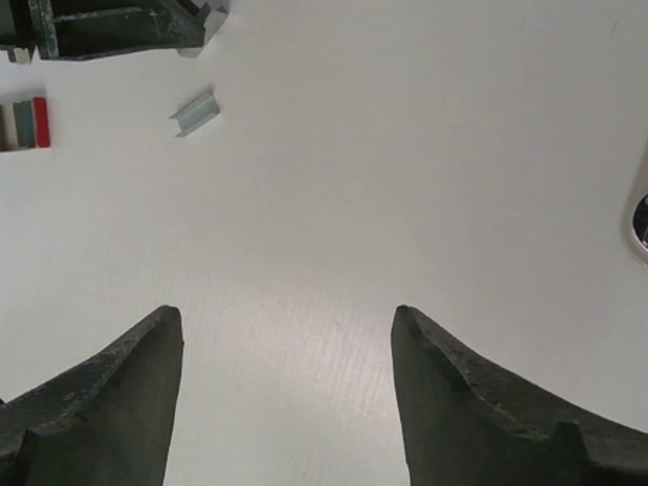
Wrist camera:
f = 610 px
Please determine how far apart the spot at pixel (547, 97) and the spot at pixel (128, 243) are. Report lengths in millimetres. Just the number.
Answer:
283
Depth reading at the spot at pixel (117, 258), in millimetres? Just the number.
Answer:
423
How far does the spot at pixel (547, 97) lie from the point of view of this shot, in millimetres? Just the number.
Answer:
259
how far away is the spot at pixel (476, 92) from the camera in this shot
Report lengths in millimetres. Just the number.
Answer:
274
What's the length of the vector from the spot at pixel (476, 92) to the spot at pixel (117, 258), in millimetres? Just the number.
Answer:
273
how about the spot at pixel (312, 247), is it farther than 680 mm from the camera
(yes/no)
Answer:
No
How far away does the spot at pixel (65, 21) sit from the point where this was shot, in millimetres? Just the number.
Answer:
300
The spot at pixel (306, 227) is how far from the camera, in millimetres? Just the number.
Answer:
333
